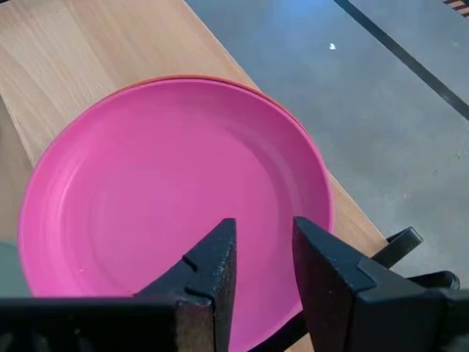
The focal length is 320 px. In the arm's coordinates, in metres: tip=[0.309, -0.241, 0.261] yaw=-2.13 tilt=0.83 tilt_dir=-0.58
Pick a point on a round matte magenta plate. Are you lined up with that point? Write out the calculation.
Round matte magenta plate: at (186, 154)
Spot straight below the gripper: (247, 281)
Offset right in the image ≈ -0.045 m
Offset up in the image ≈ 0.090 m
Image right, in the arm's axes = (cos(yaw), sin(yaw)) = (cos(-2.13), sin(-2.13)) = (-0.531, -0.848)
Image up, in the arm's axes = (-sin(yaw), cos(yaw)) = (0.848, -0.531)
Move = offset right * image right + offset up * image up = -0.045 * (-0.531, -0.848) + 0.090 * (0.848, -0.531) = (0.100, -0.010) m
Target = tip + move = (0.309, -0.241) + (0.100, -0.010) = (0.409, -0.251) m
Distance to move = sqrt(0.100^2 + (-0.010)^2) = 0.100 m
Lined up (within 0.02 m)? 0.100 >= 0.02, so no
